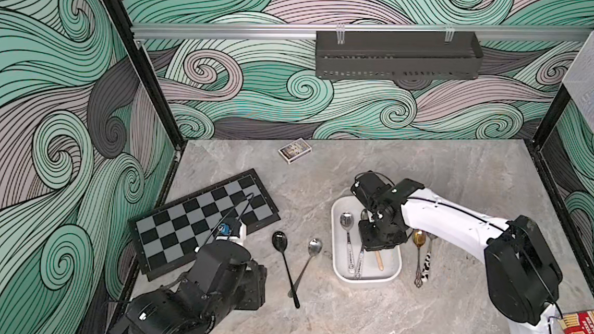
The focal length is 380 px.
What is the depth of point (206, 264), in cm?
49.0
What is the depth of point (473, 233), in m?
0.561
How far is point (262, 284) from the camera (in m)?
0.629
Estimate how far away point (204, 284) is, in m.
0.486
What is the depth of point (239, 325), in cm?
86.1
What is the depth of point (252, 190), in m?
1.063
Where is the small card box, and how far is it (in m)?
(293, 151), 1.191 m
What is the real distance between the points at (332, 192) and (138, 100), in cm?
60.3
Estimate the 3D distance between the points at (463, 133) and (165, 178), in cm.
97.7
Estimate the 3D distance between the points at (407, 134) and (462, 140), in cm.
18.7
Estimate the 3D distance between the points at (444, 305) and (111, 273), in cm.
80.8
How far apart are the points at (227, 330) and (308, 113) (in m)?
0.655
